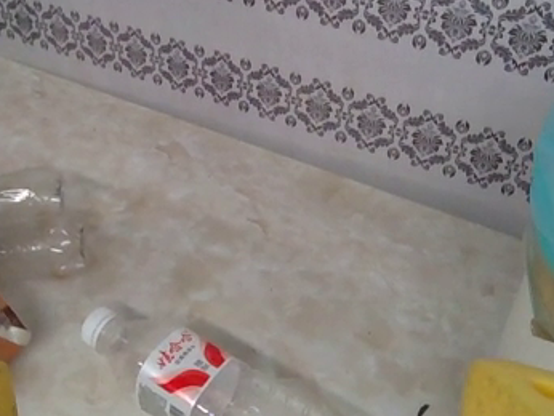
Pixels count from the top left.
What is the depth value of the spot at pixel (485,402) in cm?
9.1 cm

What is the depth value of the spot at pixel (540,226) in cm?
26.7 cm

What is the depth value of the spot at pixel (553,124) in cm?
28.7 cm

